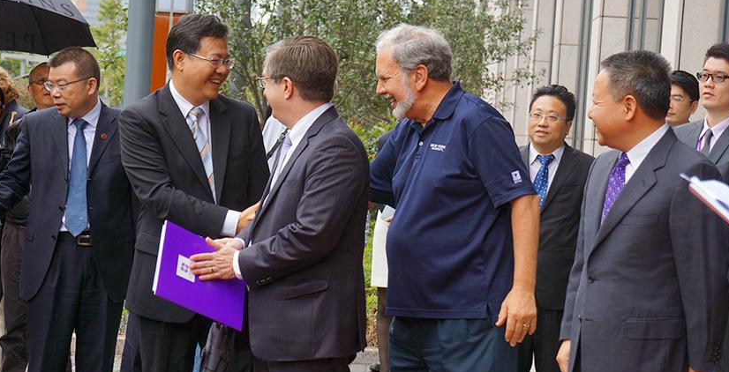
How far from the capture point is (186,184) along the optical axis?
4.93m

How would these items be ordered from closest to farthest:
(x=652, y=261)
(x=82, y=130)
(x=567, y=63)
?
(x=652, y=261)
(x=82, y=130)
(x=567, y=63)

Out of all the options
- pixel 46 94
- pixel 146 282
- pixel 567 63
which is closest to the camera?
pixel 146 282

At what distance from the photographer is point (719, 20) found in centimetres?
1083

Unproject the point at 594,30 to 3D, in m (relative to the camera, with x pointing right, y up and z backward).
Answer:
(3.55, 2.41, -16.05)

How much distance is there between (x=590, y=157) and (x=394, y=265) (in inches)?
96.9

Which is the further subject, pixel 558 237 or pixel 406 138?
pixel 558 237

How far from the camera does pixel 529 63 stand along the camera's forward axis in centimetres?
2759

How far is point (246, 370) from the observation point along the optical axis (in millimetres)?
4479

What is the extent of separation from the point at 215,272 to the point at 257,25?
8005 millimetres

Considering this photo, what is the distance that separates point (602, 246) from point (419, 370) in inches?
38.8

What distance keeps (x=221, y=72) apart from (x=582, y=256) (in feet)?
6.29

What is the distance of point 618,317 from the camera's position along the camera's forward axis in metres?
4.18

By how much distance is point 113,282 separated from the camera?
231 inches

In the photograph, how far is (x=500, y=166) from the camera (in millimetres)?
4324

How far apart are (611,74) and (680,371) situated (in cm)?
124

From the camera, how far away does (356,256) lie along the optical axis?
4.29m

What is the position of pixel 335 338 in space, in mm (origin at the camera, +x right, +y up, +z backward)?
(-115, -611, -4150)

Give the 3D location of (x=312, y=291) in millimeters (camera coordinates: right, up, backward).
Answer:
(-207, -423, -4149)

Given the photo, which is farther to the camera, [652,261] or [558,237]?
[558,237]

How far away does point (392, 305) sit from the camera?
4530 millimetres

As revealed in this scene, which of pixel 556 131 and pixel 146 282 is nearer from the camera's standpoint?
pixel 146 282

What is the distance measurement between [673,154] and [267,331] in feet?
5.89
